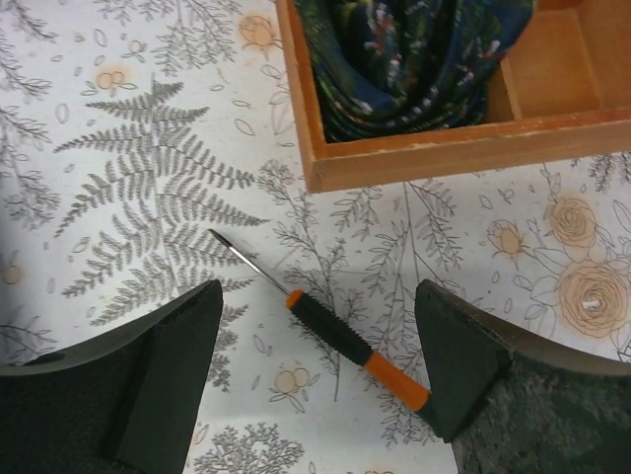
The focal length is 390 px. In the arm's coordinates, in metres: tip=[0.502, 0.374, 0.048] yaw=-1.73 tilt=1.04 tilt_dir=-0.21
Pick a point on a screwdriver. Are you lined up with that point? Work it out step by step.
Screwdriver: pixel (310, 311)
Going straight down, the gripper lands at: (312, 292)
Error right in the image ~ -0.001 m
Error up in the image ~ -0.008 m
Image right, in the arm's axes = (cos(yaw), sin(yaw)) = (cos(-1.73), sin(-1.73)) = (-0.159, -0.987)
Image up, in the arm's axes = (-sin(yaw), cos(yaw)) = (0.987, -0.159)
Move = error right * image right + error up * image up = -0.001 * (-0.159, -0.987) + (-0.008) * (0.987, -0.159) = (-0.008, 0.002) m
Goal = tip + move = (0.502, 0.374) + (-0.008, 0.002) = (0.494, 0.376) m
Distance to move = sqrt((-0.008)**2 + 0.002**2) = 0.008 m
Lined up (within 0.02 m)? 0.008 < 0.02, so yes
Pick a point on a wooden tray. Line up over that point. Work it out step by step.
Wooden tray: pixel (559, 103)
Going straight down, the gripper lands at: (312, 292)
Error right in the image ~ 0.136 m
Error up in the image ~ 0.104 m
Image right, in the arm's axes = (cos(yaw), sin(yaw)) = (cos(-1.73), sin(-1.73)) = (-0.159, -0.987)
Image up, in the arm's axes = (-sin(yaw), cos(yaw)) = (0.987, -0.159)
Move = error right * image right + error up * image up = 0.136 * (-0.159, -0.987) + 0.104 * (0.987, -0.159) = (0.081, -0.151) m
Goal = tip + move = (0.502, 0.374) + (0.081, -0.151) = (0.583, 0.223) m
Distance to move = sqrt(0.081**2 + (-0.151)**2) = 0.171 m
Lined up already (within 0.02 m)? 0.171 >= 0.02, so no
